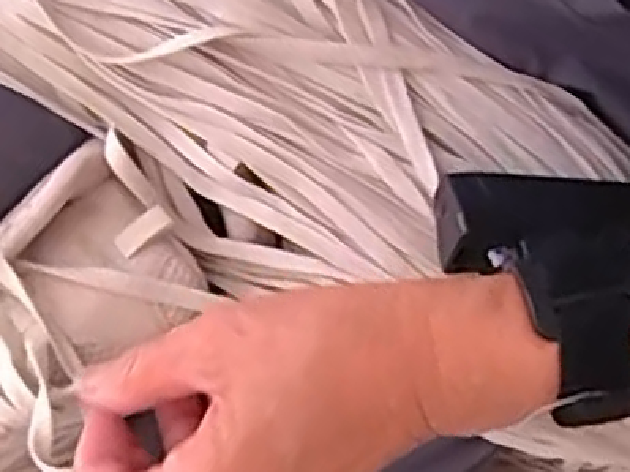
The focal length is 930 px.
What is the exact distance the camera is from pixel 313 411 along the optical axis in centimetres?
27.5

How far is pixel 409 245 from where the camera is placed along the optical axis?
352mm

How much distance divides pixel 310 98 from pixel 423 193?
5.7cm

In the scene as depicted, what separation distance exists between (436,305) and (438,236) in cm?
6.8

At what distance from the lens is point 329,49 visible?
1.165ft

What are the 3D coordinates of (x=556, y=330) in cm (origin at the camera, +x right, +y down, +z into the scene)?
(7.0, 2.7, 27.0)

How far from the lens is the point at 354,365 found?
27.7 cm

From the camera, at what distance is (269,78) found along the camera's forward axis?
1.177ft

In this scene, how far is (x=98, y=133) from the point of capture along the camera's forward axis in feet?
1.30

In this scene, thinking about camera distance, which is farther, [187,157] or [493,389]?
[187,157]

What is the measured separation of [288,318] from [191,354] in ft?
0.11

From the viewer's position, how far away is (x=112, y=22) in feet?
1.19

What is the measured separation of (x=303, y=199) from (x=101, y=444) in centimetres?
11.5

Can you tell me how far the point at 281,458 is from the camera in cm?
27.5

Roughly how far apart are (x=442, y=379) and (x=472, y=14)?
151mm

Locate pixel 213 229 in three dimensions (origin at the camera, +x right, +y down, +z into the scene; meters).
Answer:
(-0.042, -0.003, 0.392)

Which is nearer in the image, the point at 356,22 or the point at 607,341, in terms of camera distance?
the point at 607,341

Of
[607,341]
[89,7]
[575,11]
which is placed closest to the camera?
[607,341]

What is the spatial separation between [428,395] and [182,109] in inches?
6.09

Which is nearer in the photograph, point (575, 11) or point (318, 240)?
point (575, 11)

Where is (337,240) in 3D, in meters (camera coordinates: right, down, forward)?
(0.009, 0.001, 0.364)

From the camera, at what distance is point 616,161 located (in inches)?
14.18

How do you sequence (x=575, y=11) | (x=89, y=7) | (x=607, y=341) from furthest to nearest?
1. (x=89, y=7)
2. (x=575, y=11)
3. (x=607, y=341)
